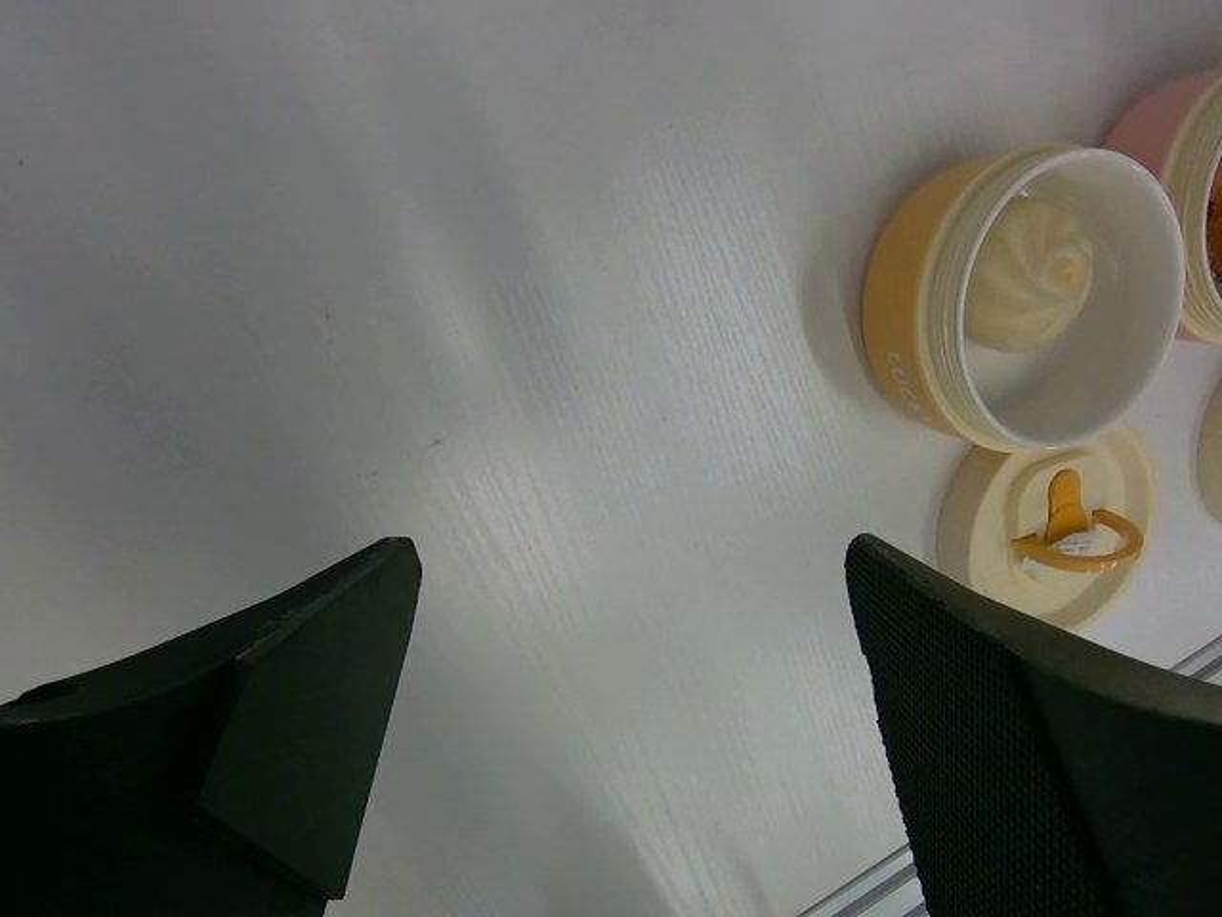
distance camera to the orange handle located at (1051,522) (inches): 13.5
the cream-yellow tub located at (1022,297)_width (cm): 12.2
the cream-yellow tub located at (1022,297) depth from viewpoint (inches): 10.9
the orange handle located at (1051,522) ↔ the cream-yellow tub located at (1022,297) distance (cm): 12.2
